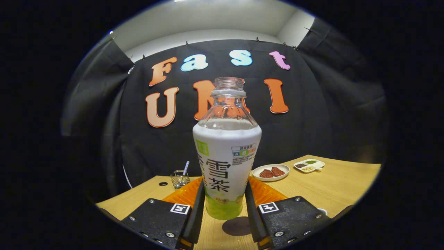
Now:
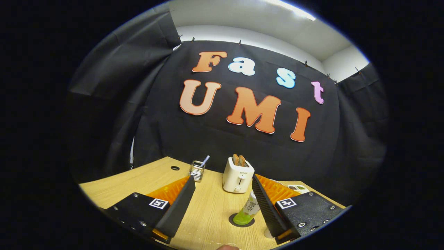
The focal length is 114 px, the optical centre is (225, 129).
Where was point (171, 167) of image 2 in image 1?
[159, 184]
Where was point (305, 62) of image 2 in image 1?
[256, 39]
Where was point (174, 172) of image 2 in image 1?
[162, 188]
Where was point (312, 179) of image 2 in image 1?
[319, 147]
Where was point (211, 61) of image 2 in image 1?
[164, 70]
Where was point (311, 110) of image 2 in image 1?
[280, 77]
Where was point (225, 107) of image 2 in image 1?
[189, 107]
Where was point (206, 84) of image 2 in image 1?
[165, 92]
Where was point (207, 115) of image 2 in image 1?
[176, 121]
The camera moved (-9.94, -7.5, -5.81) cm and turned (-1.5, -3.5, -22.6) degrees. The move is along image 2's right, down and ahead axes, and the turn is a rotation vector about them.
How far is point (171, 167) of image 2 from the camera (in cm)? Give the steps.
Same point in image 1: (159, 184)
Lens distortion: too large to triangulate
Depth ≈ 54.8 cm
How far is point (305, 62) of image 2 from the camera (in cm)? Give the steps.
Same point in image 1: (256, 39)
Lens distortion: too large to triangulate
Depth ≈ 83.6 cm
